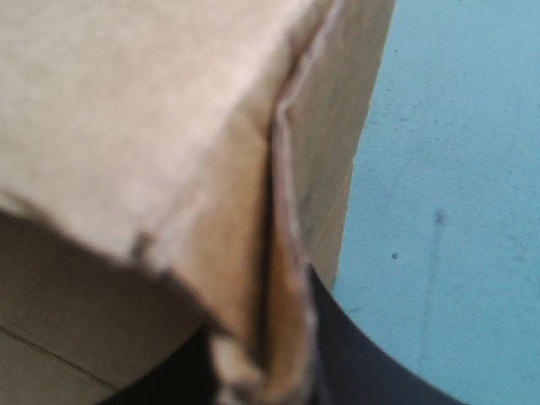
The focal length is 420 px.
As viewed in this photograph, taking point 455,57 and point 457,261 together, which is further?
point 455,57

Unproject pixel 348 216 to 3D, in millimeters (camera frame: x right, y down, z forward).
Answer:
(47, 20, 249)

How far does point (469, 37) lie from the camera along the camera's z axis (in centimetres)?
33.0

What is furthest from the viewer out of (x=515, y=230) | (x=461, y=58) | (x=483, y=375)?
(x=461, y=58)

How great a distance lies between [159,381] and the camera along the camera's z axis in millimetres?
65

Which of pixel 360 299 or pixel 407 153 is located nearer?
pixel 360 299

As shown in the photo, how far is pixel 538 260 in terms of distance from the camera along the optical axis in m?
0.231

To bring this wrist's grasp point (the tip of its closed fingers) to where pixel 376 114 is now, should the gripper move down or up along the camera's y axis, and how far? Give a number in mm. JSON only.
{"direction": "up", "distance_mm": 80}

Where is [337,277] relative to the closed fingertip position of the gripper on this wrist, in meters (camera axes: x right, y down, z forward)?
(0.036, 0.020, 0.107)

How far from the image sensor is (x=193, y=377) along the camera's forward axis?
0.066 m

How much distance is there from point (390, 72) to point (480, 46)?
0.077 metres

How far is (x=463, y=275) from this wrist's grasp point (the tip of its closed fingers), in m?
0.149

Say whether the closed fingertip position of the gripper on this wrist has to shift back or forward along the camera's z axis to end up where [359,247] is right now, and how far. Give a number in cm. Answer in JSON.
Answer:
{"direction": "forward", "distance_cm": 11.6}

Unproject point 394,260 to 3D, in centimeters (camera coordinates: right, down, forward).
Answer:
(7.0, 4.3, 23.4)

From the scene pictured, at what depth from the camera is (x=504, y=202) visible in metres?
0.251

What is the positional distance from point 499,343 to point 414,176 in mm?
102

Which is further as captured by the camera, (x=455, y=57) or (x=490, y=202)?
(x=455, y=57)

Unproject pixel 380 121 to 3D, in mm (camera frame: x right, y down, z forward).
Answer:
(77, -42, 287)

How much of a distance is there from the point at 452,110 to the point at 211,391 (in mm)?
278

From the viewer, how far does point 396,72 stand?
31.2cm

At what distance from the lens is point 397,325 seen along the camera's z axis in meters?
0.215

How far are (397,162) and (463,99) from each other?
7.5cm

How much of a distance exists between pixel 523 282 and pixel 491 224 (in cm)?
3.5

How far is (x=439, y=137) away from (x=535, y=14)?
163 millimetres

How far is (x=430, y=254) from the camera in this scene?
0.235m

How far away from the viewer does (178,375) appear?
0.067 meters

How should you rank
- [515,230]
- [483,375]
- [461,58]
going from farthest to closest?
[461,58], [515,230], [483,375]
